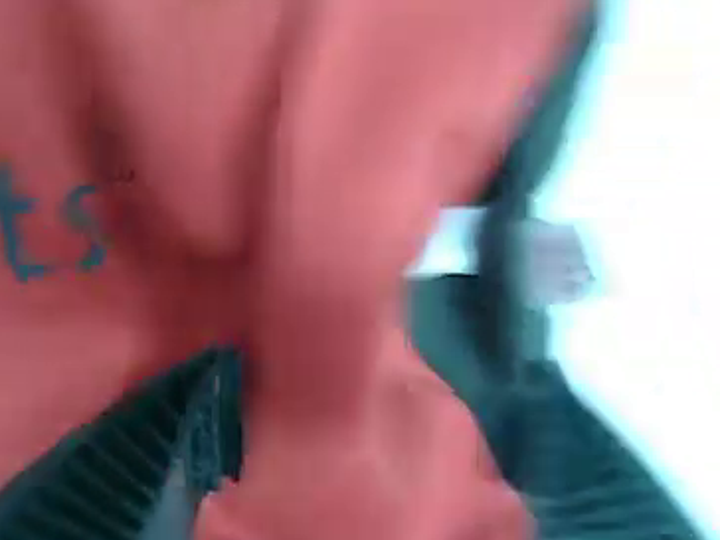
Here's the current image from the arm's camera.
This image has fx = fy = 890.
Q: Is it pixel (596, 515) or the red shirt at (46, 88) that's farther from the camera?
1) pixel (596, 515)
2) the red shirt at (46, 88)
A: 2
Q: Is it pixel (612, 353) or pixel (88, 311) that's farther from the camera?
1) pixel (88, 311)
2) pixel (612, 353)
A: 2
Q: I'm wondering how far pixel (612, 353) is from the red shirt at (46, 88).
1) 2.7 centimetres
2) 4.7 centimetres
3) 13.6 centimetres
4) 8.0 centimetres
A: 3
Q: Quick one: depth of pixel (101, 143)?
1) 12.6 centimetres
2) 6.9 centimetres
A: 1
